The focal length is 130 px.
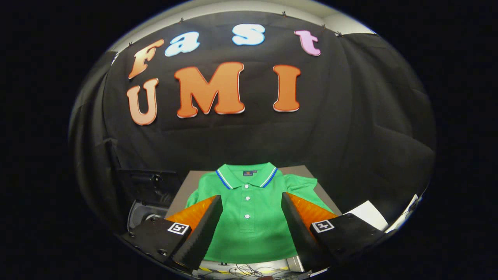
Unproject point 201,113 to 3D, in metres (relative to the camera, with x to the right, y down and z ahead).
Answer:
(-0.281, -0.201, 0.645)

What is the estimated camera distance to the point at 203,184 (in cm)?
28.4

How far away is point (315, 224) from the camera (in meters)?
0.065

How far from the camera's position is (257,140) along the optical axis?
0.758 meters

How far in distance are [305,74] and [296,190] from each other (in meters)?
0.735

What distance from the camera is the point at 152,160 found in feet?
2.382

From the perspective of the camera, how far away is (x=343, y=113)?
735 millimetres

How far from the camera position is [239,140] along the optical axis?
742 millimetres

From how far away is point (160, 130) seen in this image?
646 millimetres

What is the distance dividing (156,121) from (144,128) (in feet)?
0.422

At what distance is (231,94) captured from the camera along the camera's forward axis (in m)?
0.626

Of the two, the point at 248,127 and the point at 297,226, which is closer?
the point at 297,226

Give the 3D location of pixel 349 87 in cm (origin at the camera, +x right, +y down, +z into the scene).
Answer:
(72.2, -48.9, 64.0)

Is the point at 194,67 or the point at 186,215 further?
the point at 194,67

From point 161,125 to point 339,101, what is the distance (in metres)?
1.190

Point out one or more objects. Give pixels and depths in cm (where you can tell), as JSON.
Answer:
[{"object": "worktop", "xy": [300, 169], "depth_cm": 38.0}, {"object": "white sheet", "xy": [368, 214]}, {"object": "dark washing machine", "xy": [146, 194]}, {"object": "green polo shirt", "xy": [249, 217], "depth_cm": 19.7}]

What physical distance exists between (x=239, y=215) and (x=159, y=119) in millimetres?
757

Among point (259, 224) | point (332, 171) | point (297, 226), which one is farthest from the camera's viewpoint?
point (332, 171)
